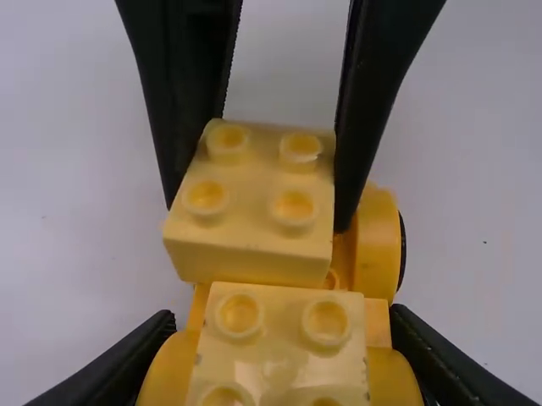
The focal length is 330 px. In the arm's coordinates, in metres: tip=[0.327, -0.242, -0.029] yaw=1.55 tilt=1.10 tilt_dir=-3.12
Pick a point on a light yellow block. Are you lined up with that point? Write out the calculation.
Light yellow block: at (279, 342)
Going straight down, the gripper lands at: (279, 326)
Error right in the image ≈ 0.003 m
Error up in the image ≈ -0.013 m
Image right, in the arm's axes = (cos(yaw), sin(yaw)) = (cos(1.55), sin(1.55)) = (0.021, 1.000)
Image up, in the arm's axes = (-sin(yaw), cos(yaw)) = (-1.000, 0.021)
Move = error right * image right + error up * image up = 0.003 * (0.021, 1.000) + (-0.013) * (-1.000, 0.021) = (0.013, 0.003) m
New position = tip + move = (0.327, -0.242) + (0.013, 0.003) = (0.340, -0.239) m
Distance to move = sqrt(0.013^2 + 0.003^2) = 0.013 m
Lined up (within 0.02 m)? 0.013 < 0.02, so yes
